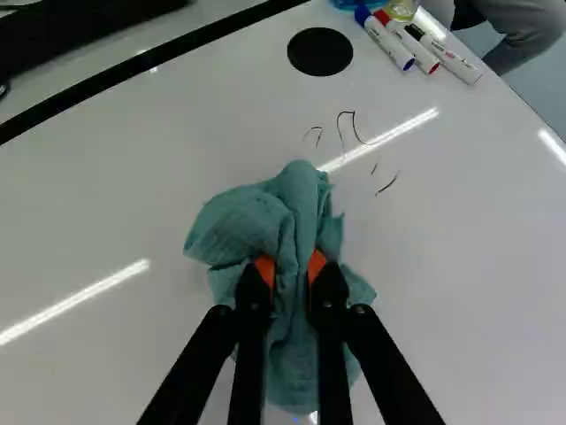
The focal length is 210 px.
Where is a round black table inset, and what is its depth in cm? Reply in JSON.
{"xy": [321, 52], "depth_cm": 28.9}
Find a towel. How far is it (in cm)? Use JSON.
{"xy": [251, 217], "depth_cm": 12.4}
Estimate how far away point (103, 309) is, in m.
0.204
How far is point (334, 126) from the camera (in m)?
0.259
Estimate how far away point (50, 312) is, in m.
0.204
